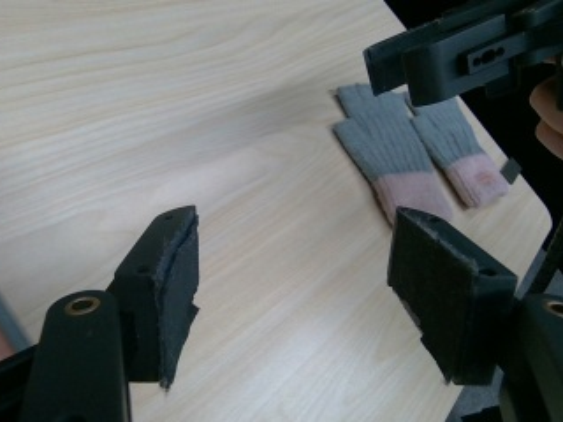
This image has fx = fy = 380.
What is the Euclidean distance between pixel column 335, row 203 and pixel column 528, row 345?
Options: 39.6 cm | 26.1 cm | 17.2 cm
26.1 cm
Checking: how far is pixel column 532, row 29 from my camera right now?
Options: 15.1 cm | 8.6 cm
15.1 cm
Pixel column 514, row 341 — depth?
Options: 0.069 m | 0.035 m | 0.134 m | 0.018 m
0.069 m
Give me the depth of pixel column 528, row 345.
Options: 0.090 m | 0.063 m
0.063 m
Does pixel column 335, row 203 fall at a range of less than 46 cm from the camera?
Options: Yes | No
Yes
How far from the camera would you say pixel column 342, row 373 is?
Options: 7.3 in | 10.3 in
10.3 in
